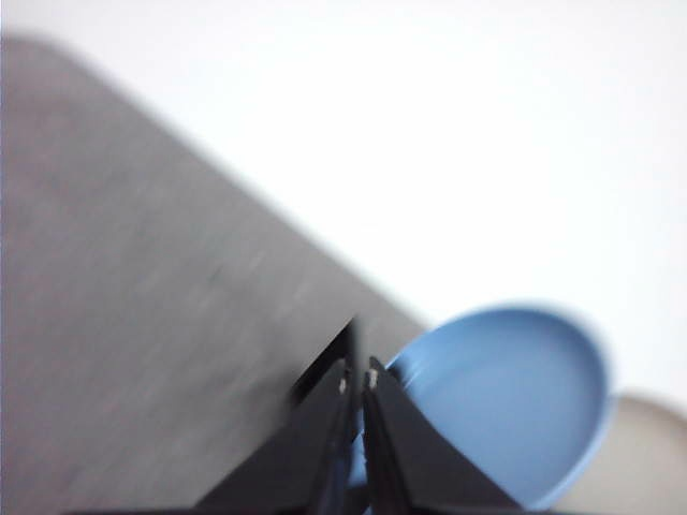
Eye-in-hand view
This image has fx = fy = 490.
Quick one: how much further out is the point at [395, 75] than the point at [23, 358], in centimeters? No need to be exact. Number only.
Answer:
43
